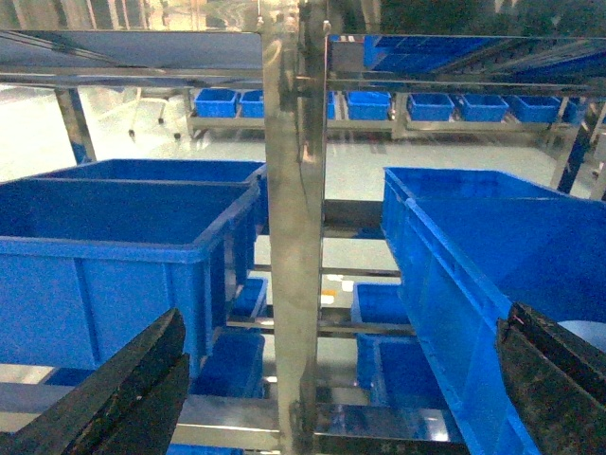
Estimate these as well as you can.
**Which has the larger depth value, the shelf post near <295, 238> or the spot at <573, 412>?
A. the spot at <573, 412>
B. the shelf post near <295, 238>**
B. the shelf post near <295, 238>

**Kindly provide the distance between the spot at <573, 412> and the shelf post near <295, 238>.
A. 213 millimetres
B. 100 millimetres**
A. 213 millimetres

**In this picture, how far from the camera is the spot at <107, 298>?
A. 421 millimetres
B. 162 millimetres
C. 100 millimetres
D. 261 millimetres**
A. 421 millimetres

**Tell me the distance from the viewpoint to the spot at <285, 320>.
A. 170 millimetres
B. 319 millimetres
C. 599 millimetres
D. 1127 millimetres**
B. 319 millimetres

**In terms of depth, which comes first from the camera: the spot at <323, 113> or the spot at <133, 441>?
A. the spot at <133, 441>
B. the spot at <323, 113>**
A. the spot at <133, 441>

**is the spot at <264, 59> further away than 100 millimetres from cam
A. Yes
B. No**
A. Yes

**Can you measure the spot at <285, 320> to the spot at <133, 441>?
A. 245 millimetres
B. 461 millimetres**
A. 245 millimetres

**What is the depth value of the spot at <551, 399>?
A. 163 millimetres
B. 59 millimetres
C. 83 millimetres
D. 117 millimetres**
C. 83 millimetres

